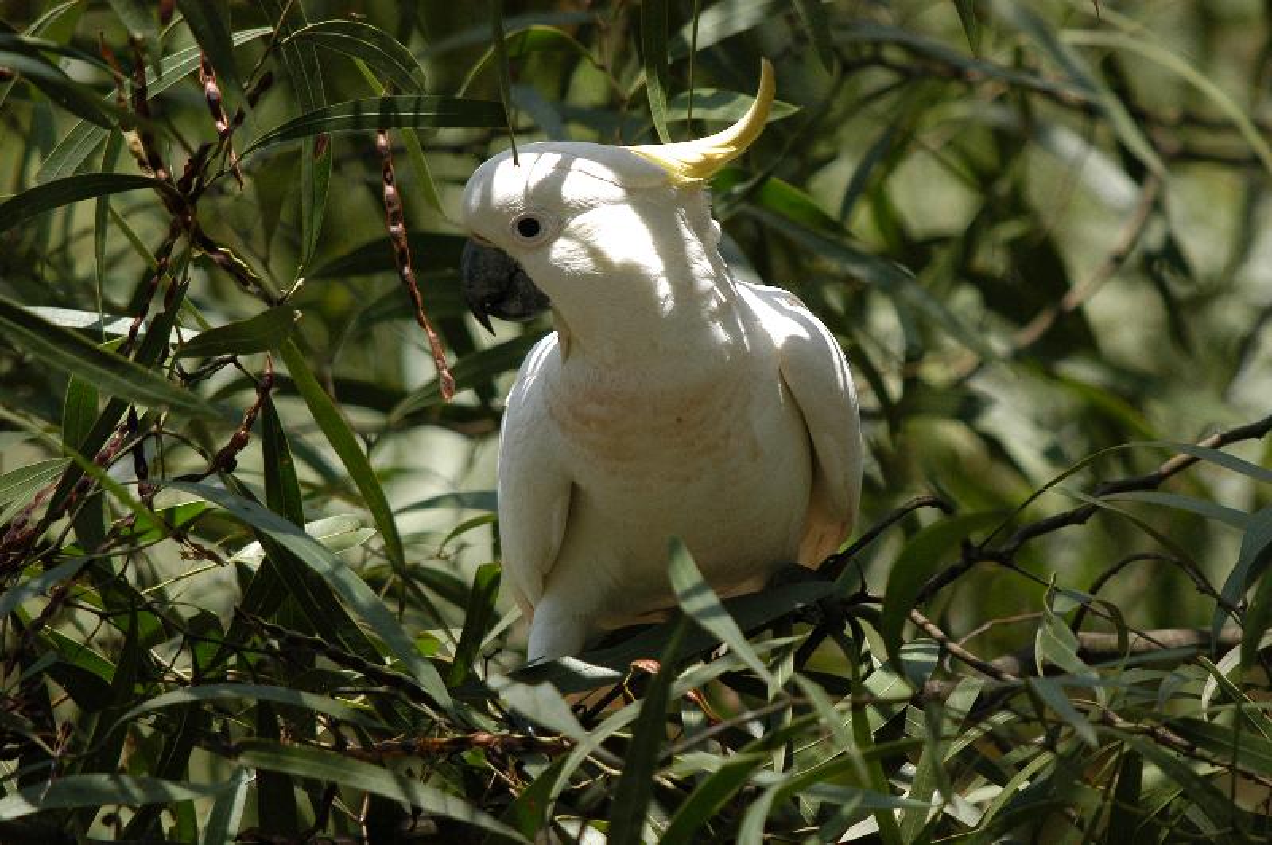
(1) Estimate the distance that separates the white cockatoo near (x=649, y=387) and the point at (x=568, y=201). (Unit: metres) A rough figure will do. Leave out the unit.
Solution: 0.1
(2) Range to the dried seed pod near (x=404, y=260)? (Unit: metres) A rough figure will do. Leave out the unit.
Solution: 1.2
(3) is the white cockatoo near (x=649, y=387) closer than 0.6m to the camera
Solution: No
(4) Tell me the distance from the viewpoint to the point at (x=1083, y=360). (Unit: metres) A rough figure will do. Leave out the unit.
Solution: 1.8
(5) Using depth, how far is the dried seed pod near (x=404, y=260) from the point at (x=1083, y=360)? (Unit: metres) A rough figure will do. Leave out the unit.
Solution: 0.8
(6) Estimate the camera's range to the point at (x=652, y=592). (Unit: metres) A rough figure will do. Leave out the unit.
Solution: 1.4
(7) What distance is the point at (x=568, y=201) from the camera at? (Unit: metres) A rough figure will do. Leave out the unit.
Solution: 1.3
